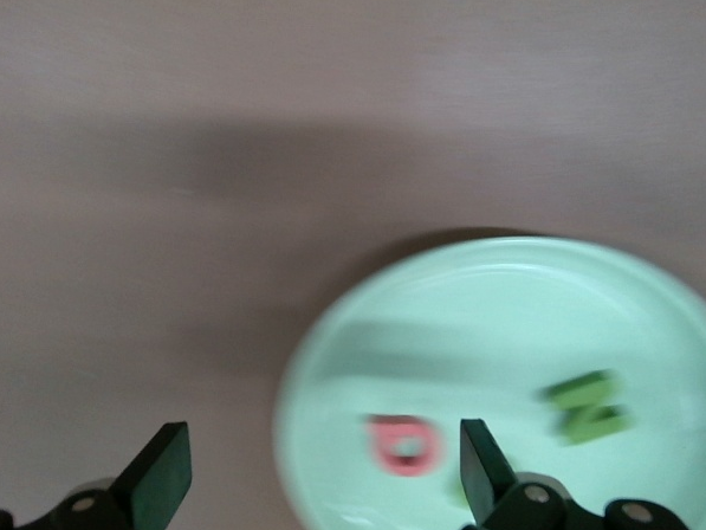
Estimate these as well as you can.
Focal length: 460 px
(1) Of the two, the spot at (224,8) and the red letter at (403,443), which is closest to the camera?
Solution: The spot at (224,8)
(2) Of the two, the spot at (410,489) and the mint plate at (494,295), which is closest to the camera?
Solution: The mint plate at (494,295)
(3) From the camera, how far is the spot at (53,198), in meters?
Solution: Approximately 0.217 m
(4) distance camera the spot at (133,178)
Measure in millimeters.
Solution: Approximately 210 mm
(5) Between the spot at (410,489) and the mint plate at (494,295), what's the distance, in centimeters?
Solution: Approximately 11.4 cm
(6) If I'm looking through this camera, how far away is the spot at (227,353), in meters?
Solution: Approximately 0.231 m
